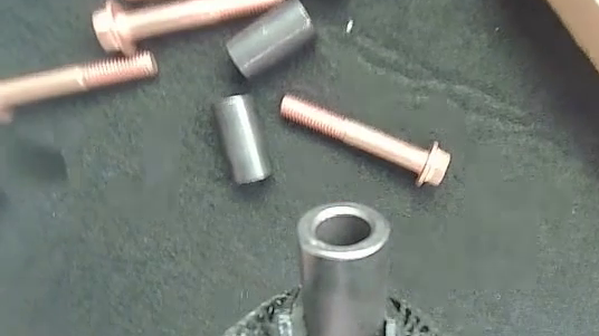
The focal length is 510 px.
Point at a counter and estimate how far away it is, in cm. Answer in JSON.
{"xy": [538, 303], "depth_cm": 24.9}
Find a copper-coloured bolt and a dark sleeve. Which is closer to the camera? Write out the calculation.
Copper-coloured bolt: pixel (363, 137), depth ≈ 22.2 cm
Dark sleeve: pixel (342, 259), depth ≈ 10.3 cm
Depths: 10.3 < 22.2
Closer: dark sleeve
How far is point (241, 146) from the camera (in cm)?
21.6
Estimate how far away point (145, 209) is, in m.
0.237
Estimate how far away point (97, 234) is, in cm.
23.9
